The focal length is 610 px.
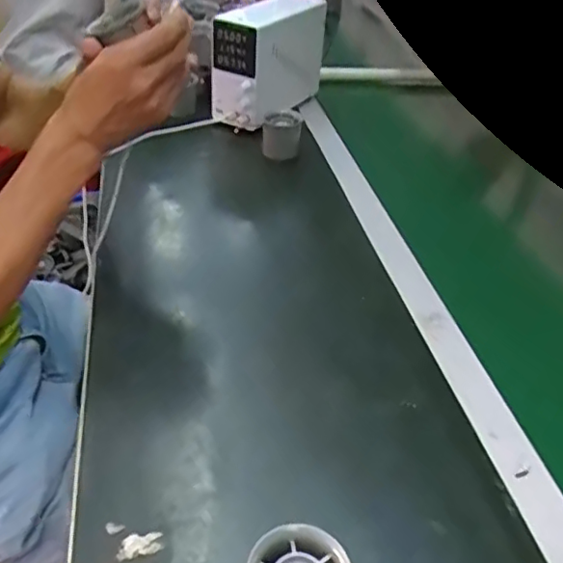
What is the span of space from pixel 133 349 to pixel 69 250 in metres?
0.930

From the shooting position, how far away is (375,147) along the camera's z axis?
5.308ft

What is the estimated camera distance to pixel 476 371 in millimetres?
523

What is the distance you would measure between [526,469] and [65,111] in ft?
1.492

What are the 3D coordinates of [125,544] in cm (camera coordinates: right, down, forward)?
(-9.9, 16.8, 38.6)

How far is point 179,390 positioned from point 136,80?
253 mm

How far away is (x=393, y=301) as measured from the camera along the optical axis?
0.610 metres

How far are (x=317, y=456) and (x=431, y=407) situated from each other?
104 mm

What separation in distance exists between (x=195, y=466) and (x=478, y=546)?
20.6 centimetres

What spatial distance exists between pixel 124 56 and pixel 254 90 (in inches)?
15.64

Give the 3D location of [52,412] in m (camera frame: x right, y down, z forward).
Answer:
(-0.260, 0.148, 0.687)

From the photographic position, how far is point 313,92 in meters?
0.971

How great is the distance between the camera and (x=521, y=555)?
401mm

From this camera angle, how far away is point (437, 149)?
5.710ft

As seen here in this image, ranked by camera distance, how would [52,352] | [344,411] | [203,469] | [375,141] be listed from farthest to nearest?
1. [375,141]
2. [52,352]
3. [344,411]
4. [203,469]

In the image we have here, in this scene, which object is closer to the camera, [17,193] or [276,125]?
[17,193]

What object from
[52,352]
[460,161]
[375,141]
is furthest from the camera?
[460,161]

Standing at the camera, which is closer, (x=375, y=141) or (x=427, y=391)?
(x=427, y=391)

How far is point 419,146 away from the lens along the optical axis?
5.584ft

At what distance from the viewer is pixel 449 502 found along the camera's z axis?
1.419 feet

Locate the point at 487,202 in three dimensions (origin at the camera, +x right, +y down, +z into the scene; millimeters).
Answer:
(658, -251, 1934)

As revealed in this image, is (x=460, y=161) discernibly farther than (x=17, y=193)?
Yes

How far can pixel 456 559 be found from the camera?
0.404 meters
